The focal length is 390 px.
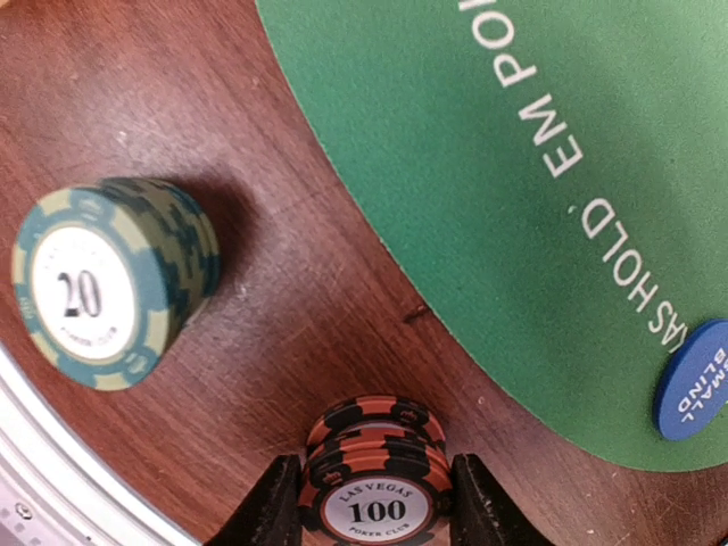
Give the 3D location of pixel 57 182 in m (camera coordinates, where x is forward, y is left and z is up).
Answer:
(0.080, 0.086, 0.024)

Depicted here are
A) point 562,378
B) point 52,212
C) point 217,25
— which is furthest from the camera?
point 562,378

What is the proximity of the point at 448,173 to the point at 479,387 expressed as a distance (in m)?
0.057

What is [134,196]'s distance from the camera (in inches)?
2.42

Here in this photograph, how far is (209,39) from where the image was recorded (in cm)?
7.5

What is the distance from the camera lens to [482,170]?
8.3cm

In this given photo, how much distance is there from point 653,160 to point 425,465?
0.326ft

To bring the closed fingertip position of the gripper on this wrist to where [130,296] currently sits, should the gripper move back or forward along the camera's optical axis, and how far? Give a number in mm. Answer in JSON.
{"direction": "back", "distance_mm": 35}

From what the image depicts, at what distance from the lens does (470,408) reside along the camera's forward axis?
0.330 feet

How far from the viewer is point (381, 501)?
80mm

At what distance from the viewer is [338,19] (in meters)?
0.074

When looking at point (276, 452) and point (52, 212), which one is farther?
point (276, 452)

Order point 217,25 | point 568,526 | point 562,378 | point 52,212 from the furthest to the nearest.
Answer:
point 568,526 → point 562,378 → point 217,25 → point 52,212

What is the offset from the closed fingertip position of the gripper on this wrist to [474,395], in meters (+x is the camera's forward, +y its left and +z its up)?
(0.007, -0.027, 0.020)

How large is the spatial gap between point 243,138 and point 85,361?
0.193 ft

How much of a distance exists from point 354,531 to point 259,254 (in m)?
0.074

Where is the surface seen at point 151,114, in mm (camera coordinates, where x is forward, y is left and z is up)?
(78, 53, 38)

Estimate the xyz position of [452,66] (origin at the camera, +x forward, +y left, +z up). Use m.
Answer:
(0.077, -0.018, 0.046)

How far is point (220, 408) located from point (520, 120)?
10.8cm

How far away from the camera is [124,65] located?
0.074 metres

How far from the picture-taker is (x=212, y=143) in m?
0.081

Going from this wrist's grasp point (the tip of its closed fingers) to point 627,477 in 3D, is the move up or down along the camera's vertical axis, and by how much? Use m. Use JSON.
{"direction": "down", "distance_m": 0.028}

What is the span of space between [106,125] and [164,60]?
2.2cm

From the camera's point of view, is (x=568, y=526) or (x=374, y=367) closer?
(x=374, y=367)

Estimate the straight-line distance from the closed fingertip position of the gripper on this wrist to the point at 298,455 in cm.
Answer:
2.3

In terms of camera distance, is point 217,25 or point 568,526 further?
point 568,526

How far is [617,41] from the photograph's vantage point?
0.075 m
